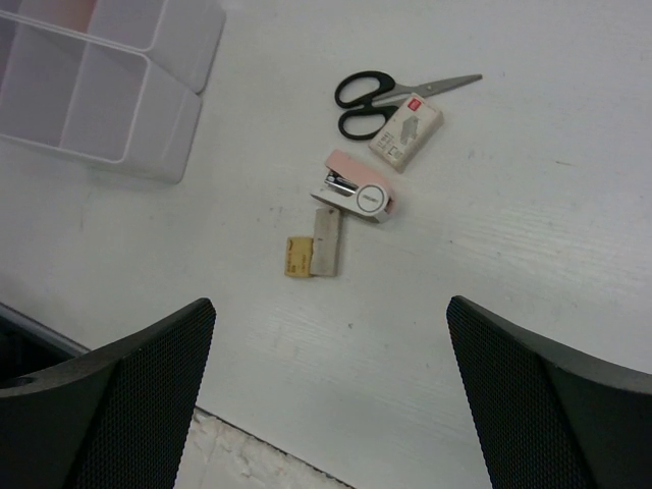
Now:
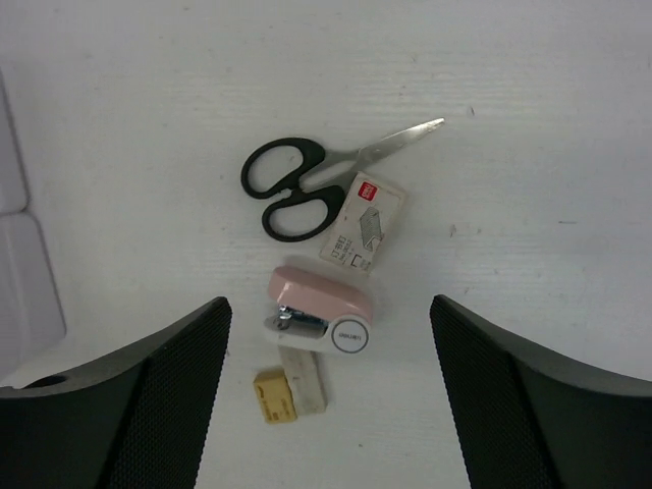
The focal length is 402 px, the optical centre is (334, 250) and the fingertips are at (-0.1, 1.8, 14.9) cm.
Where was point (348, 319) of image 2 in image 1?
[373, 185]
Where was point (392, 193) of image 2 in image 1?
[431, 107]
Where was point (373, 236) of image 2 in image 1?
[409, 135]
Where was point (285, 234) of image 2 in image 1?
[351, 133]
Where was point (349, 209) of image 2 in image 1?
[398, 114]
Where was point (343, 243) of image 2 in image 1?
[387, 137]
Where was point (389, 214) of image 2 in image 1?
[425, 122]
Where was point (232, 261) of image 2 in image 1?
[309, 148]
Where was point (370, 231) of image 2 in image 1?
[408, 131]
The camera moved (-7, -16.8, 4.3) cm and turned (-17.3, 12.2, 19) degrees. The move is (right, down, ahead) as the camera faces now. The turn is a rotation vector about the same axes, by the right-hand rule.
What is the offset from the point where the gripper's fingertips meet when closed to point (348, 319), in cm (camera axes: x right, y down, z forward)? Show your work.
In image 1: (373, 185)
Lens distortion: small
Corrected for the turn = (373, 185) rotated by (17.3, -12.2, -19) degrees = (240, 55)
Shift in y = 55 - 319 = -264 px
Pixels from centre = 55 - 250 = -195 px
Depth = (focal length * move down - pixels from centre * move ahead) / shift = (402 * (-16.8) - (-195) * 4.3) / (-264) = (-6753.6 - (-838.5)) / (-264) = -5915.1 / (-264) = 22.4 cm
Right of the camera = (x - centre x) * depth / focal length = (348 - 334) * 22.4 / 402 = 0.8 cm
Down from the camera = (y - centre y) * depth / focal length = (319 - 250) * 22.4 / 402 = 3.8 cm
From the fingertips = (right, down, depth) - fingertips = (0.8, 3.8, 22.4) - (-0.1, 1.8, 14.9) = (0.9, 2.0, 7.5) cm
Between the fingers? no
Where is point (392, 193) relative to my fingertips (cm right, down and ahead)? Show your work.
In image 1: (431, 107)
Lens distortion: small
Corrected for the turn = (431, 107) rotated by (17.3, -12.2, -19) degrees = (272, -60)
Shift in y = -60 - 193 = -253 px
Pixels from centre = -60 - 250 = -310 px
Depth = (focal length * move down - pixels from centre * move ahead) / shift = (402 * (-16.8) - (-310) * 4.3) / (-253) = (-6753.6 - (-1333)) / (-253) = -5420.6 / (-253) = 21.4 cm
Right of the camera = (x - centre x) * depth / focal length = (392 - 334) * 21.4 / 402 = 3.1 cm
Down from the camera = (y - centre y) * depth / focal length = (193 - 250) * 21.4 / 402 = -3.0 cm
From the fingertips = (right, down, depth) - fingertips = (3.1, -3.0, 21.4) - (-0.1, 1.8, 14.9) = (3.2, -4.8, 6.5) cm
Between the fingers? no
